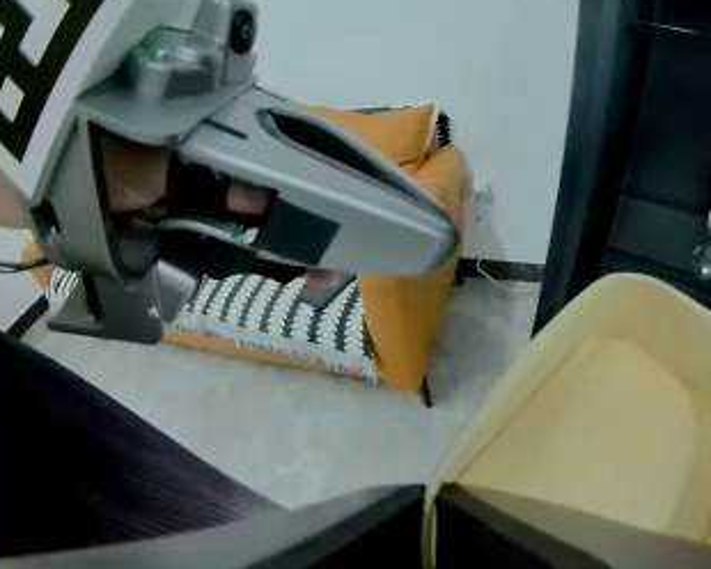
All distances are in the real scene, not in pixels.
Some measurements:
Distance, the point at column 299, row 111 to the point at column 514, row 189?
~105.1 cm
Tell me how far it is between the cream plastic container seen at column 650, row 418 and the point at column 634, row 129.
~54.0 cm
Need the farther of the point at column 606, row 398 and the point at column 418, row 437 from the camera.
the point at column 418, row 437
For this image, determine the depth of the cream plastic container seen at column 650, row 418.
~12.4 cm
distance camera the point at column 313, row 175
~10.3 cm
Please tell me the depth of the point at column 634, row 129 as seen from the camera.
~43.0 cm
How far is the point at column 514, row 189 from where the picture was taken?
~101.9 cm
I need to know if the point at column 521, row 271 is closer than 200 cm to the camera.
yes
